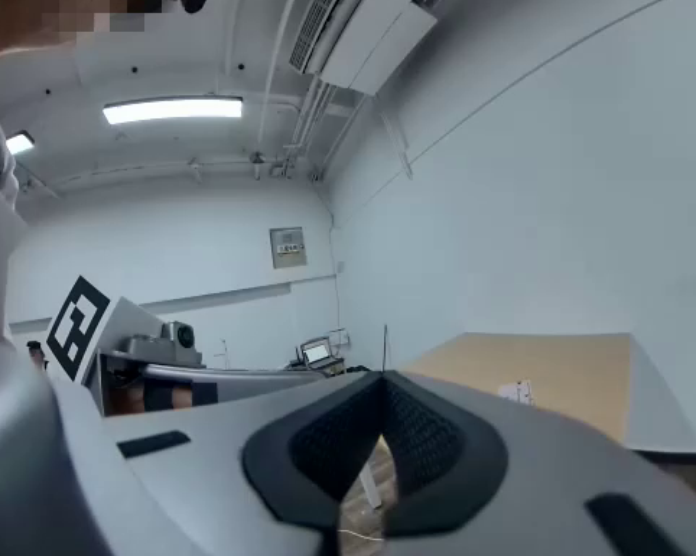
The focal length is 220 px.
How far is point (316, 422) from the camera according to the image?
2.77 inches

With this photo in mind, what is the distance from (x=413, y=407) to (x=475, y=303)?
141.0cm

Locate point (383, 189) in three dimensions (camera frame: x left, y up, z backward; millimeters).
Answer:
(-320, 831, -1939)

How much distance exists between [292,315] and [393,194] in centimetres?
198.2

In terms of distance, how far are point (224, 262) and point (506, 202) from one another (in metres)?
2.904

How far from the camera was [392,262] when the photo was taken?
1.986 metres

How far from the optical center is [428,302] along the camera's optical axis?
1.638m

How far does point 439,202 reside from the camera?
54.72 inches

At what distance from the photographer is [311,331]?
9.653ft

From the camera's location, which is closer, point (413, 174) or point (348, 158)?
point (413, 174)

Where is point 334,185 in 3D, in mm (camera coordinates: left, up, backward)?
(208, 1267, -2872)

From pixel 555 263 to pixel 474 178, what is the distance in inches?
26.96

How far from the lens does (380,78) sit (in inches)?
53.67

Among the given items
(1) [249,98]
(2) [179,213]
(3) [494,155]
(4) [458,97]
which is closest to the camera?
(3) [494,155]

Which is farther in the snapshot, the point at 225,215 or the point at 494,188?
the point at 225,215

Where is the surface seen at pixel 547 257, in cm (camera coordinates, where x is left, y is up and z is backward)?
(-97.8, 9.3, -81.1)

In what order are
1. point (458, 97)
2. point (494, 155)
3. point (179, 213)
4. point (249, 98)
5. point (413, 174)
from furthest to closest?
1. point (179, 213)
2. point (249, 98)
3. point (413, 174)
4. point (458, 97)
5. point (494, 155)

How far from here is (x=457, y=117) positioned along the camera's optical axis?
43.81 inches

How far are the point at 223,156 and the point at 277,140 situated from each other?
0.715 meters

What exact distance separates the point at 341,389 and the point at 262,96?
2.658m

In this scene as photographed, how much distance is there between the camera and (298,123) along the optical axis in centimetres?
204.2

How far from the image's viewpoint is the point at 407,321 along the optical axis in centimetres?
189.4

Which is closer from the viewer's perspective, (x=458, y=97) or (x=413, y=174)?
(x=458, y=97)
